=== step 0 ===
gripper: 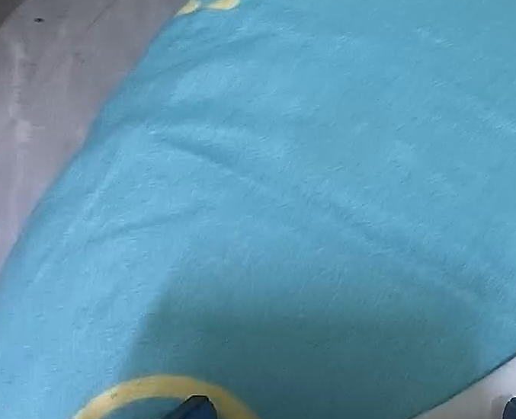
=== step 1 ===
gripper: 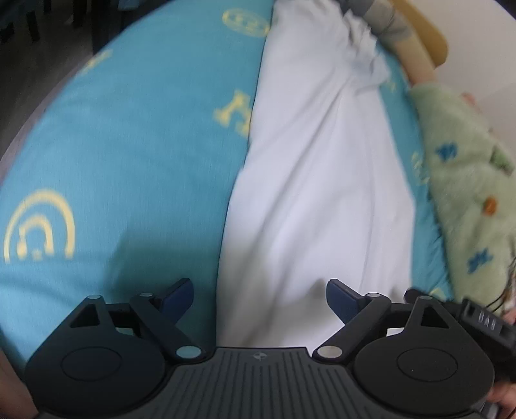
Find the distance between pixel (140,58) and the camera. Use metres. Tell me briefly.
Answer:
Roughly 0.183 meters from the viewpoint.
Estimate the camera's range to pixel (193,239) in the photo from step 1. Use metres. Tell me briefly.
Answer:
0.166 meters from the camera.
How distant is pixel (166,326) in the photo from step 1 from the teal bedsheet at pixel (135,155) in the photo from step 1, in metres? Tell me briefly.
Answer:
About 0.139 meters.
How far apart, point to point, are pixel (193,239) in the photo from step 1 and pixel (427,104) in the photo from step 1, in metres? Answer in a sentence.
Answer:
It comes to 0.530 meters.
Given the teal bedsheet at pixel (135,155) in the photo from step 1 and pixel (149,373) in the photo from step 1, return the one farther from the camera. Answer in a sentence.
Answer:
I'd go with the teal bedsheet at pixel (135,155) in the photo from step 1.
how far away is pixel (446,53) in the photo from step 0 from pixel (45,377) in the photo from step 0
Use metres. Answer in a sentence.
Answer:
They're about 0.183 meters apart.
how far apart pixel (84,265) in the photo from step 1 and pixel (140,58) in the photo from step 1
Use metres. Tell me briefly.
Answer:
approx 0.210 meters
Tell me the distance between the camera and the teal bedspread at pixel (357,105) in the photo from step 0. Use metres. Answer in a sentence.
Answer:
I'd estimate 0.196 meters.
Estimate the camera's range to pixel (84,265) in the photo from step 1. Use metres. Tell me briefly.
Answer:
Depth: 0.126 meters.
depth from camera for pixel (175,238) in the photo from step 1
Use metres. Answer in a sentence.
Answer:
The camera is 0.160 meters from pixel (175,238) in the photo from step 1.
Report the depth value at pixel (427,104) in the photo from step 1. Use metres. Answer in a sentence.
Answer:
It's roughly 0.374 meters from the lens.
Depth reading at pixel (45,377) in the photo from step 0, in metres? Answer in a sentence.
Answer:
Pixel (45,377) in the photo from step 0 sits about 0.167 meters away.
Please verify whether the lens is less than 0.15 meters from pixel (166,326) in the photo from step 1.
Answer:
yes
